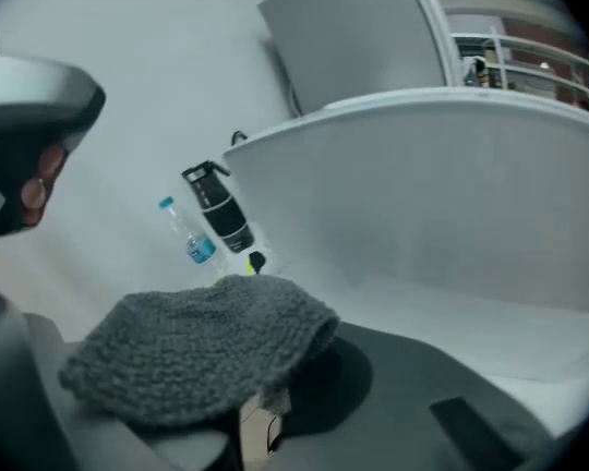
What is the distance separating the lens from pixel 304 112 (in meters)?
0.51

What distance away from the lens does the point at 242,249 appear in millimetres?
393

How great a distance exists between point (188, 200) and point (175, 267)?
0.562ft

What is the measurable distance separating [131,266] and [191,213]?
7.52 inches

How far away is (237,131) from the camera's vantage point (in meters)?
0.44

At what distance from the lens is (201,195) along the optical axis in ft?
1.07

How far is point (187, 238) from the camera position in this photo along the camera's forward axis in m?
0.30

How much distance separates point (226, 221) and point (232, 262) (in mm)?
105

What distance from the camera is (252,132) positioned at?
1.599 ft

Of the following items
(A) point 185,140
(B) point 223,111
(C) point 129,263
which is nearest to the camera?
(C) point 129,263

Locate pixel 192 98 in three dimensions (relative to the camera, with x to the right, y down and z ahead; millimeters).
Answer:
(-269, -376, 313)

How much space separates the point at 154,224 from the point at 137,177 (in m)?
0.11

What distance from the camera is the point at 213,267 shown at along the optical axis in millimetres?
346

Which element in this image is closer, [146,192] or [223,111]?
[146,192]

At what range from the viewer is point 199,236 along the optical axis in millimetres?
308

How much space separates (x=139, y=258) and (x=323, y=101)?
70.1 cm

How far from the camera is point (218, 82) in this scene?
0.36 meters

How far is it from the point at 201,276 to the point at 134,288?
16.2 centimetres

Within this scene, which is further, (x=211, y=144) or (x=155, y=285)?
(x=211, y=144)

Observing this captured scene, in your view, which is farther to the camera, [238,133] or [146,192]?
[238,133]

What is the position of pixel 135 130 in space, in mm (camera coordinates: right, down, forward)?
(-346, -235, 224)

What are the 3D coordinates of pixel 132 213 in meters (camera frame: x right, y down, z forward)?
(-0.341, -0.045, 0.249)

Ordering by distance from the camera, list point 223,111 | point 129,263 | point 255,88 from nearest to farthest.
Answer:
point 129,263 → point 223,111 → point 255,88
